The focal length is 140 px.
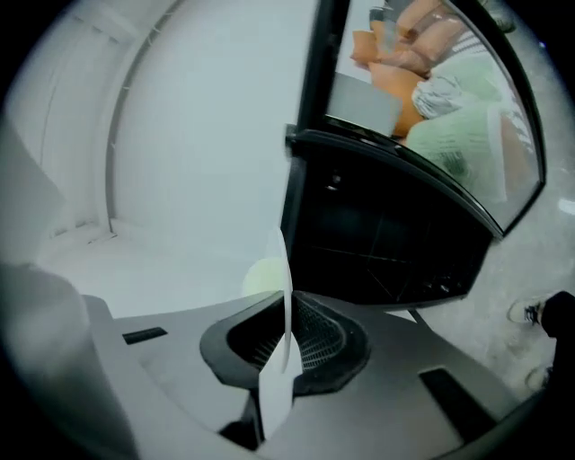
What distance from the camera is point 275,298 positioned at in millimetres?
93

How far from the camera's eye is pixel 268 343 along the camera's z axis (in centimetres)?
8.0

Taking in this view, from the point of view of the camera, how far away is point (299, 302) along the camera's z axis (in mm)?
91

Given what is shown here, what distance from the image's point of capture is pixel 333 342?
0.196 feet

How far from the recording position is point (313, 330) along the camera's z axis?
77 mm

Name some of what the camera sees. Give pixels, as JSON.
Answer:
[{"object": "plate", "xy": [286, 269]}]

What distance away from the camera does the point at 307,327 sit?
0.082 metres

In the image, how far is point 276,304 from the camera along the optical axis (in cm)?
9.0
